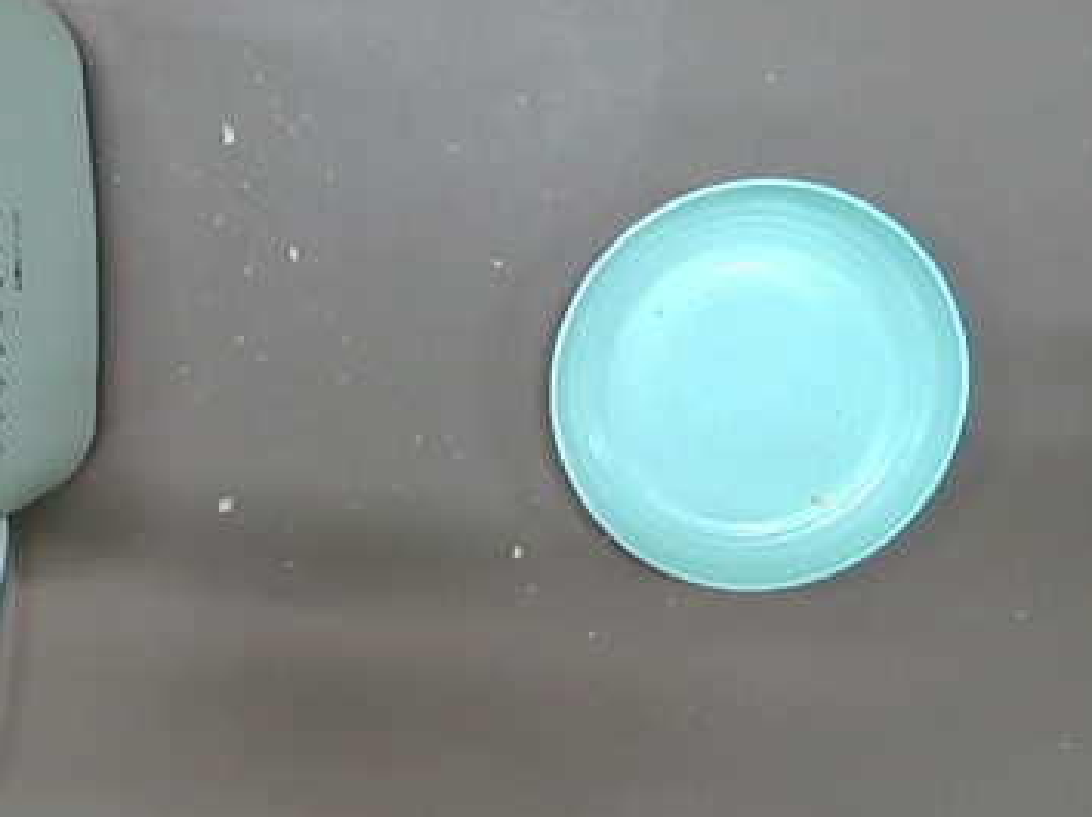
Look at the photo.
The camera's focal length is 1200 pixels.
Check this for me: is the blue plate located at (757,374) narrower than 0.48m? Yes.
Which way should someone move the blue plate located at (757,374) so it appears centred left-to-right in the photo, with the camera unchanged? Left.
